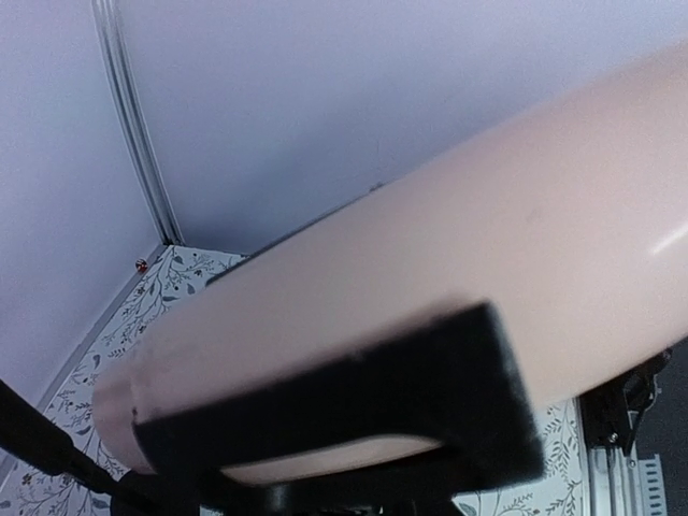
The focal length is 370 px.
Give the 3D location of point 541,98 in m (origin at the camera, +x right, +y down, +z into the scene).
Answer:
(0.264, -0.203, 0.403)

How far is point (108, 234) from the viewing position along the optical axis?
0.555 m

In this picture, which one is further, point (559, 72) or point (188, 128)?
point (188, 128)

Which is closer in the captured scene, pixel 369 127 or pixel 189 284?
pixel 369 127

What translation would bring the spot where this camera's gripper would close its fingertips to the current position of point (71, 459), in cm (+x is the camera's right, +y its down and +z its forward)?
(-16.6, 7.5, 6.5)

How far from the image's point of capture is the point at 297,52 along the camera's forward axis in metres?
0.444

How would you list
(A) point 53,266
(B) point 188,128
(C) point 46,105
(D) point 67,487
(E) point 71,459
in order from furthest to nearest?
(B) point 188,128 > (A) point 53,266 > (C) point 46,105 > (D) point 67,487 > (E) point 71,459

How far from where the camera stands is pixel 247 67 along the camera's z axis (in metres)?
0.471

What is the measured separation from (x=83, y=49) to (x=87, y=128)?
5.15 inches

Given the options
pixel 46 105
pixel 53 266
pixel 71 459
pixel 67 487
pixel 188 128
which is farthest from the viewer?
pixel 188 128

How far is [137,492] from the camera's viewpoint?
0.280m

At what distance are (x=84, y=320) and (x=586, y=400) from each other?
76.4cm

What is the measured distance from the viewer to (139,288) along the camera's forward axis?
1.896 ft

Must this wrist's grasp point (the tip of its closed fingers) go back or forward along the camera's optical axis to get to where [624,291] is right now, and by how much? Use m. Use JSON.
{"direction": "back", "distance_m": 0.056}

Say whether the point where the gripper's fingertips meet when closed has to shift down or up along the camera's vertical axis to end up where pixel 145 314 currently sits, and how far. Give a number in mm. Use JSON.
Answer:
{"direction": "down", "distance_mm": 47}

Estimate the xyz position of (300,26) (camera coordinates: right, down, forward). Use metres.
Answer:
(-0.053, -0.299, 0.419)

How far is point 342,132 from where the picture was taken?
0.508 metres

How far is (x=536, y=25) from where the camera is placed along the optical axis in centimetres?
34.4

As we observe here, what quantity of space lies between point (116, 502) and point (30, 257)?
1.152ft

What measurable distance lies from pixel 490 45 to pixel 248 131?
37.2 cm

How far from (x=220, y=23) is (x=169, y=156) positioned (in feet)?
0.883

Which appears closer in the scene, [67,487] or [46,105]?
[67,487]

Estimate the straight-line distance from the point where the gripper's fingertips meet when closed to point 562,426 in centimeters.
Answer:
41.3

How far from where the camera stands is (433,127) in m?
0.470

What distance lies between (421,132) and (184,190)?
44.5cm

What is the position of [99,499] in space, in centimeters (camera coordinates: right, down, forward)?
(-28.6, 29.2, 30.2)

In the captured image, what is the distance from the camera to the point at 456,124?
0.458m
